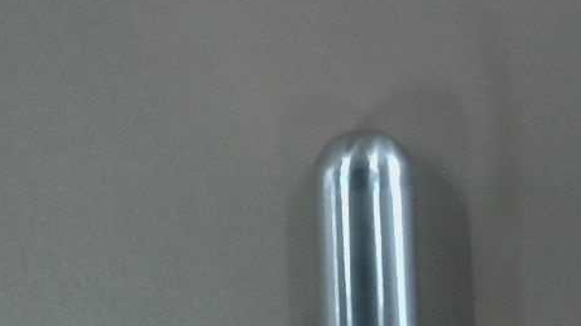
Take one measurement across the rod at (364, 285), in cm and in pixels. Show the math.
Real span ≈ 2.2 cm
Opposite edges: (323, 287), (414, 283)
Span in the image = sqrt((414 - 323)^2 + (287 - 283)^2) = 91 px
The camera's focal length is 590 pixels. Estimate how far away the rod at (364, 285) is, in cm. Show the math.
Depth = focal length * real span / span in the image = 590 * 2.2 / 91 = 14.3 cm
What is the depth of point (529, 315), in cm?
15.3
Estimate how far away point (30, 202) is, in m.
0.168
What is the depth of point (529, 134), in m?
0.148
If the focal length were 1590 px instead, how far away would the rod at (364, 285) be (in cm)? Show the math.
Depth = focal length * real span / span in the image = 1590 * 2.2 / 91 = 38.4 cm
